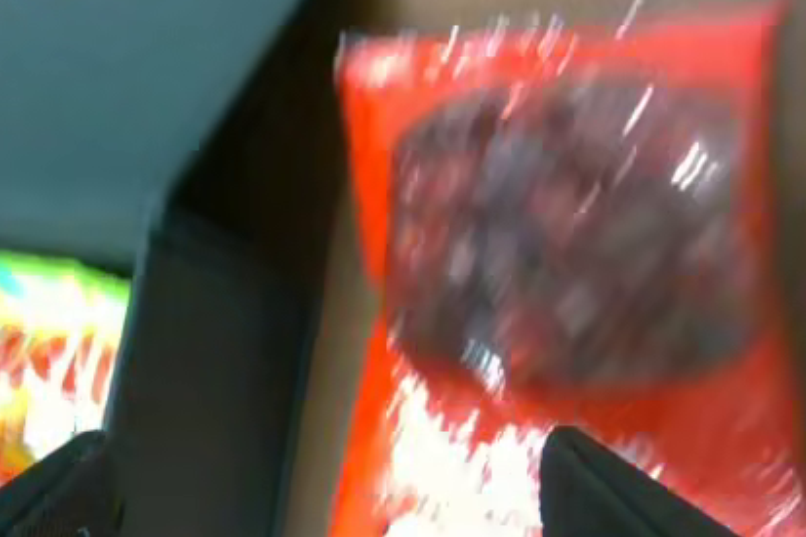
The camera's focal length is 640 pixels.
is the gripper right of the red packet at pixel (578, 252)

No

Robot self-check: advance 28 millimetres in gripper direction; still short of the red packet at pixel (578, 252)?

Yes

